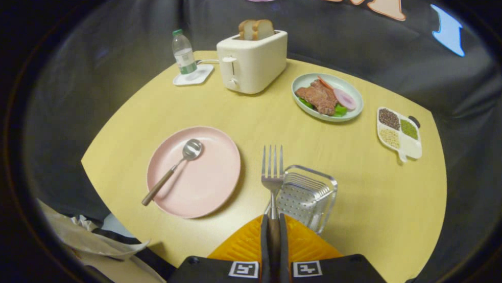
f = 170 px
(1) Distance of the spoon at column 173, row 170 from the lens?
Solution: I'd estimate 0.316 metres.
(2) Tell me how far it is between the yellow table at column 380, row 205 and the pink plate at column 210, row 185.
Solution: The distance is about 0.344 metres.
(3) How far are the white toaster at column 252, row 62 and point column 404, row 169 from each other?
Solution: Close to 0.467 metres.
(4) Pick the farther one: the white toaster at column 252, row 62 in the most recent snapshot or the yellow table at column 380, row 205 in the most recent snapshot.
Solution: The white toaster is more distant.
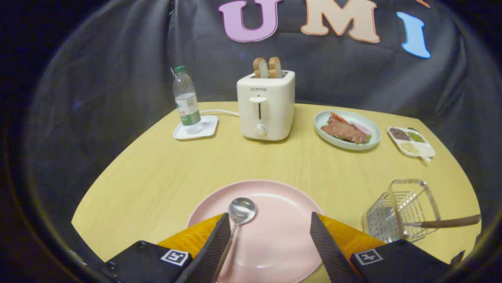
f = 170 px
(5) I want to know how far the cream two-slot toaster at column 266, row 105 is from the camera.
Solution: The depth is 0.364 metres.
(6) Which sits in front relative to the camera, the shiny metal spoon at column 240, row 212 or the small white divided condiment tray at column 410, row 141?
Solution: The shiny metal spoon, I think.
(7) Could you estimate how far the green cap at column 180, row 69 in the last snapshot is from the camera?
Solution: Close to 0.399 metres.
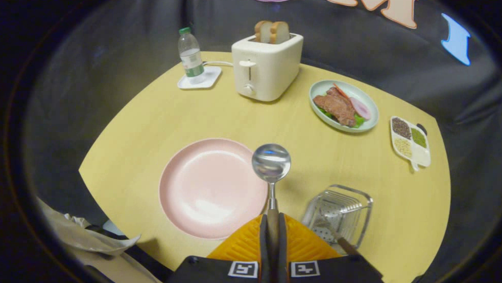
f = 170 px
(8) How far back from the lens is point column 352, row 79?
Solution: 0.492 metres.
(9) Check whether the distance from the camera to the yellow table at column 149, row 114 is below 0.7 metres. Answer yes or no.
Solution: Yes
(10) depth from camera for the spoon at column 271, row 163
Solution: About 0.183 metres.
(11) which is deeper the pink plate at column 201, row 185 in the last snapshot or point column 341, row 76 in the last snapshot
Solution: I think point column 341, row 76 in the last snapshot.
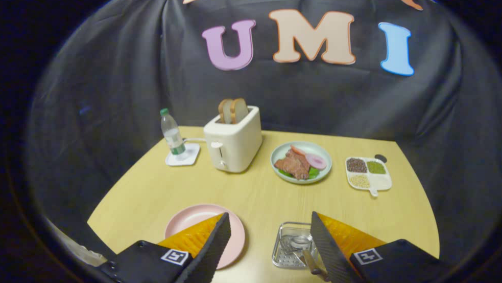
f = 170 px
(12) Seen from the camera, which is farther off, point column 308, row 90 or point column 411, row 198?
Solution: Point column 308, row 90 sits farther back.
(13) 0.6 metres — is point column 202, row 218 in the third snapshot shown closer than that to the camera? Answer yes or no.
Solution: Yes
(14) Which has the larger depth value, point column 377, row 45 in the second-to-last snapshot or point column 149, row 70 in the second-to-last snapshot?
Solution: The more distant is point column 149, row 70 in the second-to-last snapshot.
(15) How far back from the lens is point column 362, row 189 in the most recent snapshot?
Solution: Somewhere near 0.390 metres.
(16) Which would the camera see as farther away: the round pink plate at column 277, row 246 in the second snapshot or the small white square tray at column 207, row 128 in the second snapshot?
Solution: The small white square tray is farther.
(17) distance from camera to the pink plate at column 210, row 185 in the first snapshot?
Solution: Looks like 0.312 metres.
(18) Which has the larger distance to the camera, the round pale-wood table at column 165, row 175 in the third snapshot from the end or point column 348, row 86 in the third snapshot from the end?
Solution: Point column 348, row 86 in the third snapshot from the end.
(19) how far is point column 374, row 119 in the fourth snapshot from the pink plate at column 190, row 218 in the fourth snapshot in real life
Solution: I get 0.830 metres.
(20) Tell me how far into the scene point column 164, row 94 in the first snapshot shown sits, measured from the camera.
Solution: I'd estimate 0.529 metres.
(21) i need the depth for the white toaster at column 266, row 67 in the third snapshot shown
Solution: That's 0.325 metres.
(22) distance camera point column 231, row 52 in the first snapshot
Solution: Point column 231, row 52 in the first snapshot sits about 0.340 metres away.
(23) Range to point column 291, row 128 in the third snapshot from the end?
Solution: It's about 0.474 metres away.
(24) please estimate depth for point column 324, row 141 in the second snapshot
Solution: Depth: 0.408 metres.
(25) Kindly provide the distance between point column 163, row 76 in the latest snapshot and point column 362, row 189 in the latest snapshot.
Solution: My estimate is 1.153 metres.
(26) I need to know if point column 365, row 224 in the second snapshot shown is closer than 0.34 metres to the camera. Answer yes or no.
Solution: Yes
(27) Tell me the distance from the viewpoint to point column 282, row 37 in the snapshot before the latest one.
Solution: 0.337 metres, roughly.
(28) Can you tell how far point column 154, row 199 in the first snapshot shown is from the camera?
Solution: 0.284 metres or so.
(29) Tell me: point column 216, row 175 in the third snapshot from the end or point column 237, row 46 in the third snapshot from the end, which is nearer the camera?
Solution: point column 216, row 175 in the third snapshot from the end
